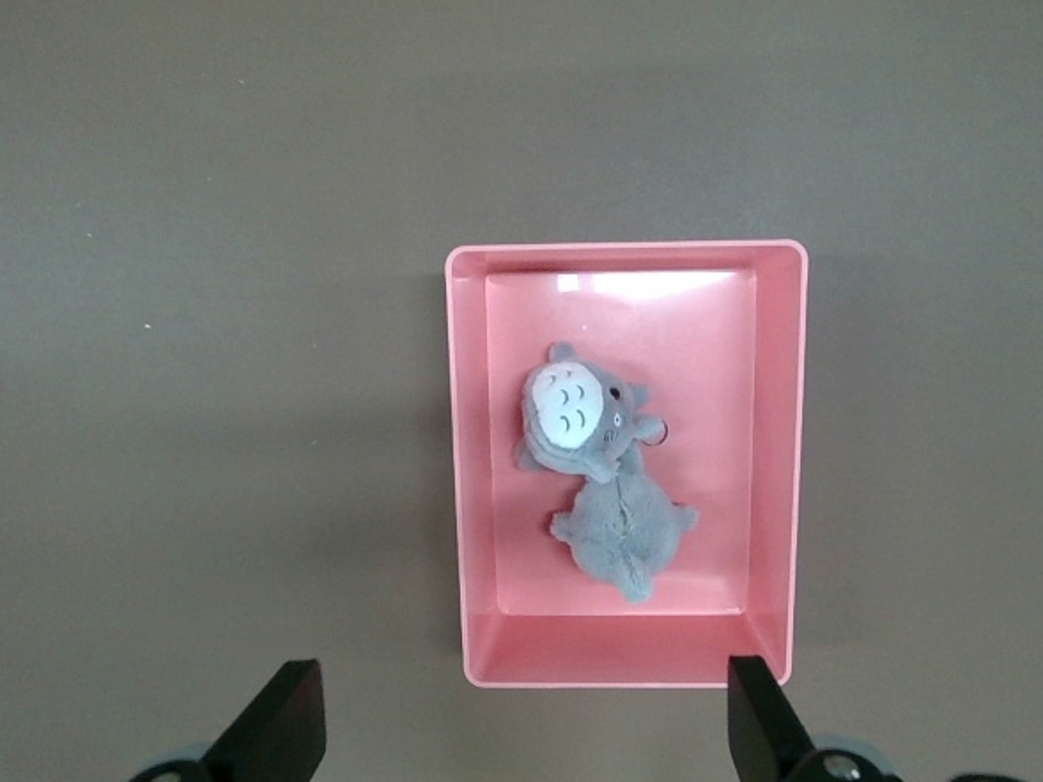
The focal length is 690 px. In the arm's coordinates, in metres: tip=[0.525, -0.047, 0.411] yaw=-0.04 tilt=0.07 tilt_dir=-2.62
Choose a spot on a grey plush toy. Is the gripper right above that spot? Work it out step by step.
Grey plush toy: pixel (585, 421)
Spot straight below the gripper: (578, 432)
Gap right in the image ≈ 0.004 m
Gap up in the image ≈ 0.007 m
Image right, in the arm's axes = (cos(yaw), sin(yaw)) = (cos(-0.04), sin(-0.04)) = (0.999, -0.040)
Image up, in the arm's axes = (-sin(yaw), cos(yaw)) = (0.040, 0.999)
Move = gap right × image right + gap up × image up = 0.004 × (0.999, -0.040) + 0.007 × (0.040, 0.999) = (0.004, 0.007) m
Goal = tip + move = (0.525, -0.047) + (0.004, 0.007) = (0.529, -0.040) m
Distance to move = √(0.004² + 0.007²) = 0.008 m
Lined up (within 0.02 m)? 0.008 < 0.02, so yes
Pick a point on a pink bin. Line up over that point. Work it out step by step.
Pink bin: pixel (698, 321)
Spot straight below the gripper: (578, 432)
Gap right in the image ≈ 0.094 m
Gap up in the image ≈ 0.078 m
Image right, in the arm's axes = (cos(yaw), sin(yaw)) = (cos(-0.04), sin(-0.04)) = (0.999, -0.040)
Image up, in the arm's axes = (-sin(yaw), cos(yaw)) = (0.040, 0.999)
Move = gap right × image right + gap up × image up = 0.094 × (0.999, -0.040) + 0.078 × (0.040, 0.999) = (0.097, 0.074) m
Goal = tip + move = (0.525, -0.047) + (0.097, 0.074) = (0.622, 0.027) m
Distance to move = √(0.097² + 0.074²) = 0.122 m
Already lined up (within 0.02 m)? 0.122 ≥ 0.02, so no
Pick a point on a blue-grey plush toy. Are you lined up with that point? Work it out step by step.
Blue-grey plush toy: pixel (624, 531)
Spot straight below the gripper: (578, 432)
Gap right in the image ≈ 0.032 m
Gap up in the image ≈ -0.079 m
Image right, in the arm's axes = (cos(yaw), sin(yaw)) = (cos(-0.04), sin(-0.04)) = (0.999, -0.040)
Image up, in the arm's axes = (-sin(yaw), cos(yaw)) = (0.040, 0.999)
Move = gap right × image right + gap up × image up = 0.032 × (0.999, -0.040) + (-0.079) × (0.040, 0.999) = (0.029, -0.080) m
Goal = tip + move = (0.525, -0.047) + (0.029, -0.080) = (0.554, -0.127) m
Distance to move = √(0.029² + (-0.080)²) = 0.085 m
Lined up (within 0.02 m)? 0.085 ≥ 0.02, so no
